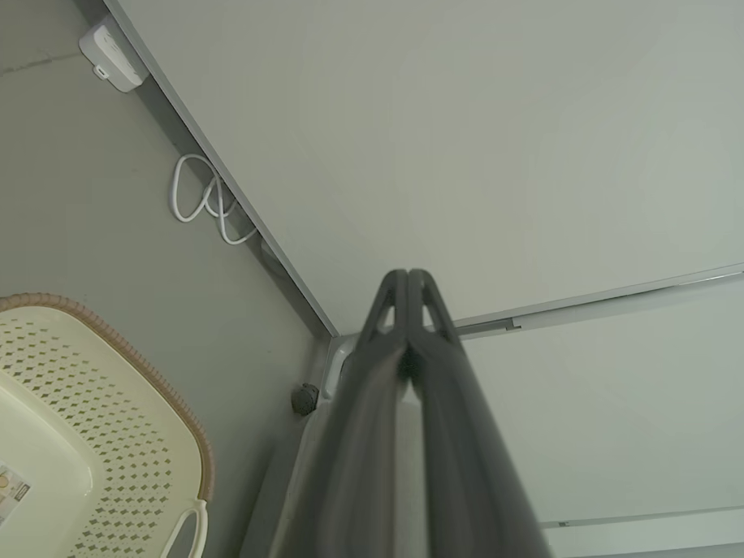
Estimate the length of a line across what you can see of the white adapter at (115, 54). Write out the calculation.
Physical size ≈ 6.9 cm
Edges: (93, 70), (130, 45)
Apparent size = √((130 − 93)² + (70 − 45)²) = 45 px
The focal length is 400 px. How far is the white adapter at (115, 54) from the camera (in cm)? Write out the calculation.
Depth = focal length × physical size / apparent size = 400 × 6.9 / 45 = 61.3 cm
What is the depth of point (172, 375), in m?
0.596
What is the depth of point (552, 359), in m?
0.969
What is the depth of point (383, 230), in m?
0.778
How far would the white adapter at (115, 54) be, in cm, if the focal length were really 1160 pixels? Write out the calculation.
Depth = focal length × physical size / apparent size = 1160 × 6.9 / 45 = 177.9 cm
